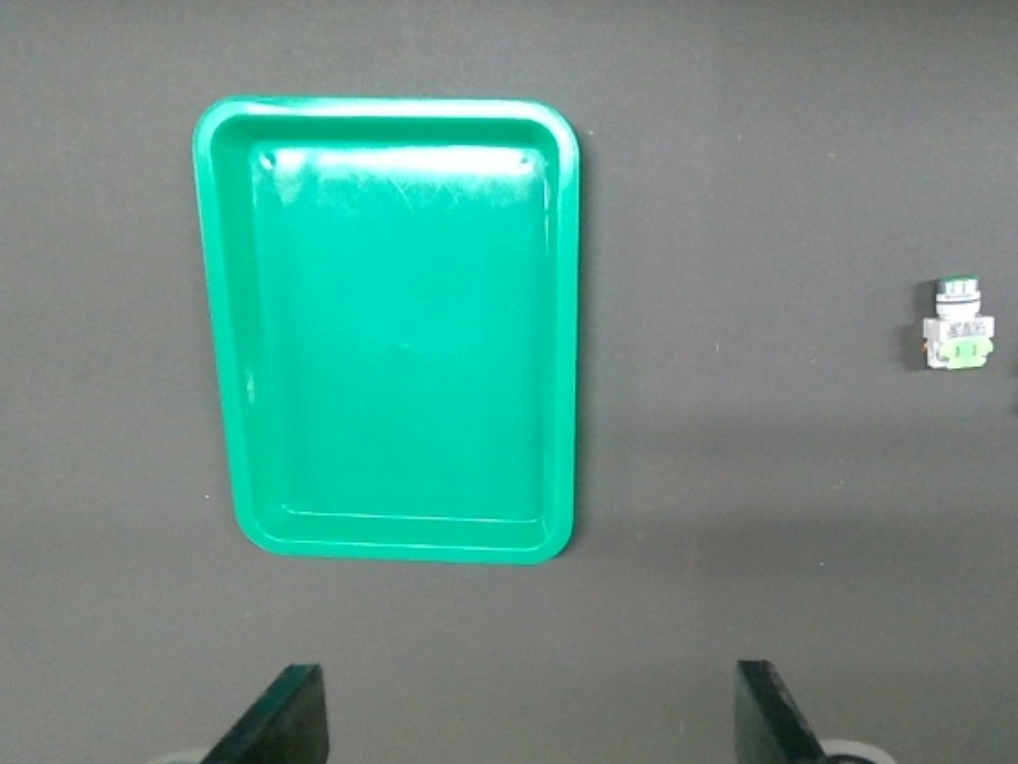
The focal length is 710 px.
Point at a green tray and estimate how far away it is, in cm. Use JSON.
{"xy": [567, 327], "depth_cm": 49.4}
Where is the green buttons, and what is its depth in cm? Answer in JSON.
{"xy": [953, 327], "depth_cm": 48.1}
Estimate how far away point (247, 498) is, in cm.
54.0
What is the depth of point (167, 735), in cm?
64.1
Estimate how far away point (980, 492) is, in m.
0.541
